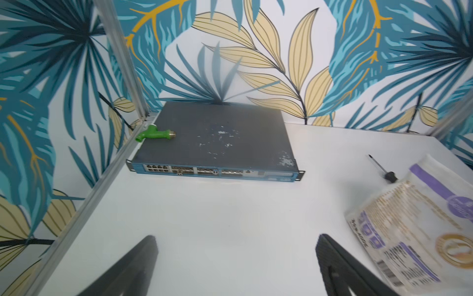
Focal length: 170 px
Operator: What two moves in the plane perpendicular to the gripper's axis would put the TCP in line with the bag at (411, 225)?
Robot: 0.284 metres to the right, then 0.138 metres down
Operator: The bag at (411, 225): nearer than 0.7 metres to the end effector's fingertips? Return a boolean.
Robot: True
